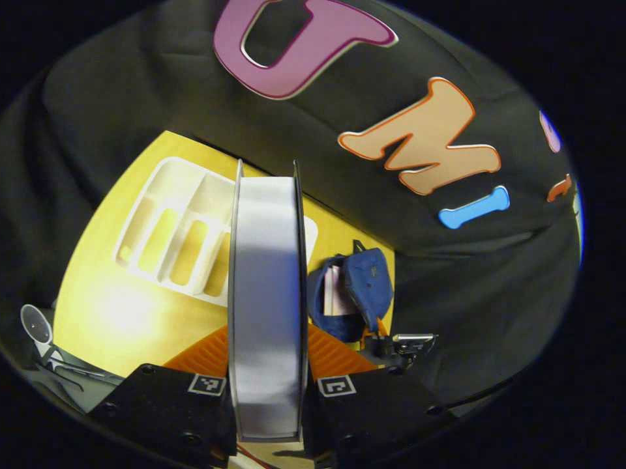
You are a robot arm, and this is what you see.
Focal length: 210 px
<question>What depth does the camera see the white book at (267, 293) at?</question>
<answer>0.101m.</answer>
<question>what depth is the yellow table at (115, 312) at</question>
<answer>0.273m.</answer>
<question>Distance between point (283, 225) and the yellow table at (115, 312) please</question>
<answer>0.483m.</answer>
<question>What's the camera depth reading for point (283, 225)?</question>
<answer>0.117m.</answer>
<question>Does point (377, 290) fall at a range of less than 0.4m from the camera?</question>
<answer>No.</answer>
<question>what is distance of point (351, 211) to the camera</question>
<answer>0.725m.</answer>
